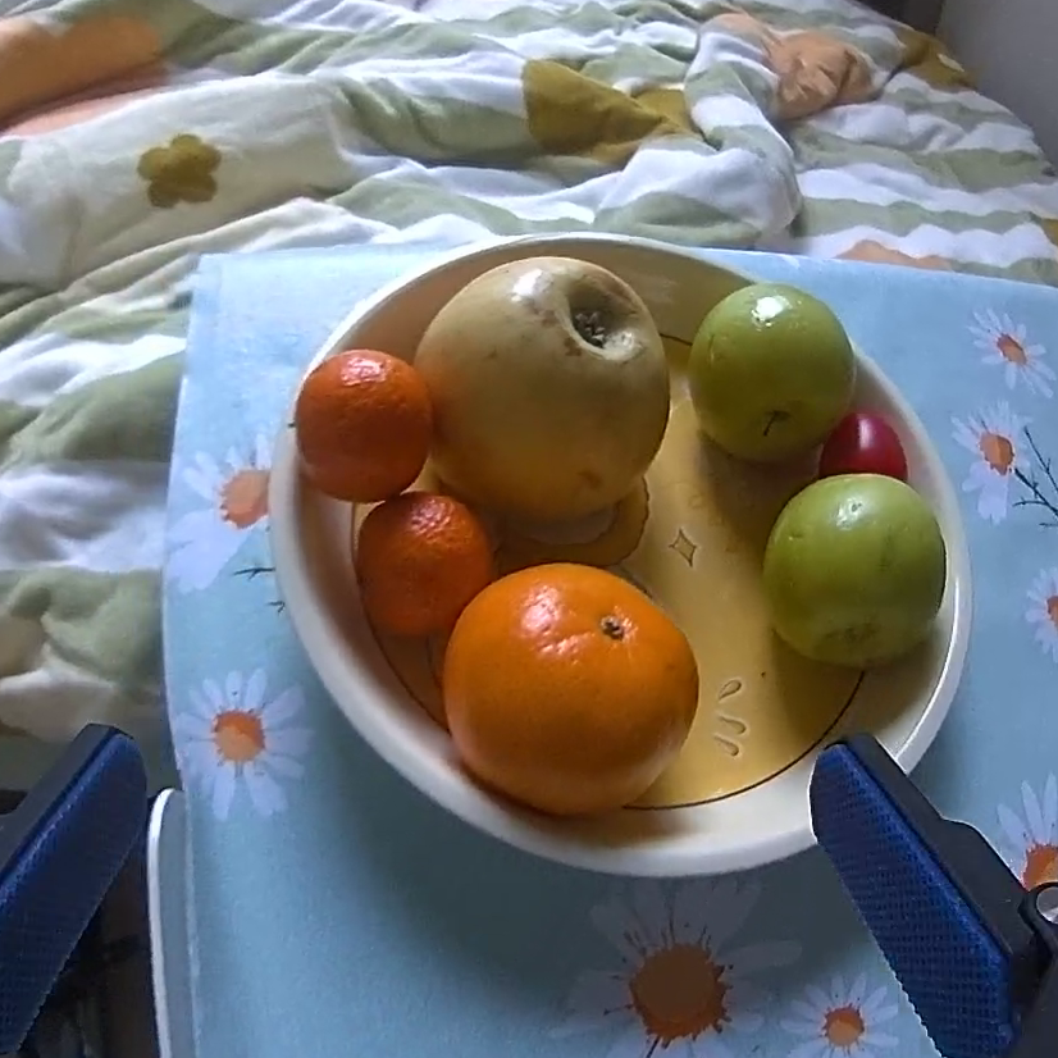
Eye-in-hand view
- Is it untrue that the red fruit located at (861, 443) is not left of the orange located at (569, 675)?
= no
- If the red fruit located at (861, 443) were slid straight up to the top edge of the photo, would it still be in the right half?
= yes
